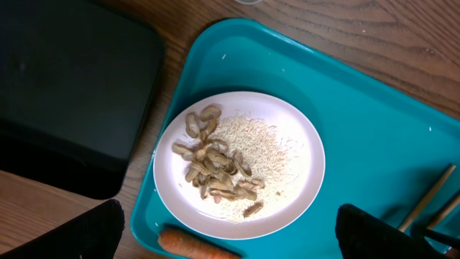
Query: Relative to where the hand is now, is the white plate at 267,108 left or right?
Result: The side of the gripper that the white plate at 267,108 is on is the right.
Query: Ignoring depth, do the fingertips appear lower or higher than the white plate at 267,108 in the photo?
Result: The fingertips are lower in the photo.
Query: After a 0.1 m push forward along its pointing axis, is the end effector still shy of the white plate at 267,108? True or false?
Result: true
